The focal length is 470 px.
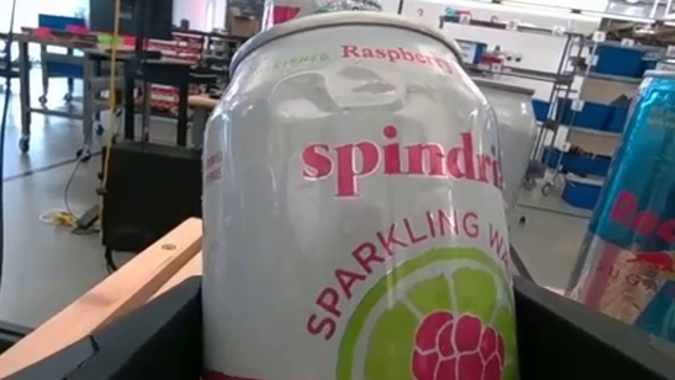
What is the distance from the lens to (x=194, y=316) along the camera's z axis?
0.089 m

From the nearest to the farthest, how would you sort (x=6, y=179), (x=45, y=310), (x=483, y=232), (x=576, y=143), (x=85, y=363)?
(x=85, y=363) < (x=483, y=232) < (x=45, y=310) < (x=6, y=179) < (x=576, y=143)

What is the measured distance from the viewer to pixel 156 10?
2.792 meters

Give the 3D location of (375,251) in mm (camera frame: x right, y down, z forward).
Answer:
(6, 10, 75)

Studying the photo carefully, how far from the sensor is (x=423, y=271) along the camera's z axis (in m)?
0.076

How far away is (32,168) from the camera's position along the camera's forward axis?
2750 mm

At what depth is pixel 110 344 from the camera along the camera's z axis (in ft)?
0.224

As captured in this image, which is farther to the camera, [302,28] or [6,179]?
[6,179]

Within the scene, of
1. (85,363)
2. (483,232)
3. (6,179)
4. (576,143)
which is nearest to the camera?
(85,363)

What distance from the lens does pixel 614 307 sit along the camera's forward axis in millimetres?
211

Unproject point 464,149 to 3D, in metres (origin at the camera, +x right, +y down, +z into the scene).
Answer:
(0.022, -0.007, 0.085)

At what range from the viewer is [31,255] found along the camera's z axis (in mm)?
1898

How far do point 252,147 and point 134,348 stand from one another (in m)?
0.037

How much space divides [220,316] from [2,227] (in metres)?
2.475

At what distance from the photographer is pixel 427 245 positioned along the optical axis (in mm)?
77

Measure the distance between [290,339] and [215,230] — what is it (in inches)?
0.97

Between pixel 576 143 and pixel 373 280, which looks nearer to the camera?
pixel 373 280

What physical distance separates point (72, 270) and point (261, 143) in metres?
2.114

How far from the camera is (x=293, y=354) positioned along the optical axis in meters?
0.073

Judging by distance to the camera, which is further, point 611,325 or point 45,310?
point 45,310

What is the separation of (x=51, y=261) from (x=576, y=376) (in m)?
2.213

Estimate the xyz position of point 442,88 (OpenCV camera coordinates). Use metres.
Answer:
(0.019, -0.018, 0.086)

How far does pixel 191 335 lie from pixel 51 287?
1992 millimetres
